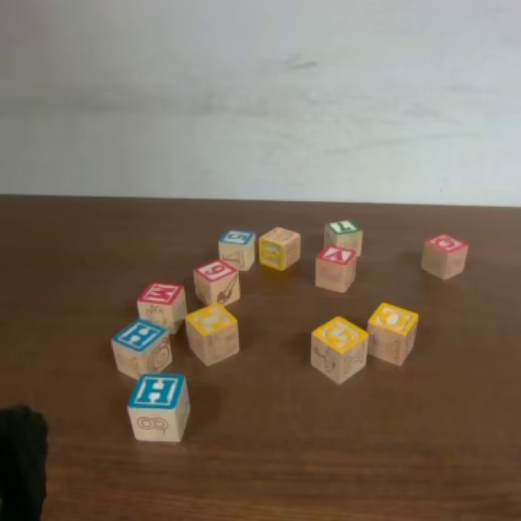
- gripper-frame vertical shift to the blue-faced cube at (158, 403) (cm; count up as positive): -12.9
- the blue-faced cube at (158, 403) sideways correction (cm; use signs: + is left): 7.1
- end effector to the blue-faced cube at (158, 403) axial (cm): 14.5
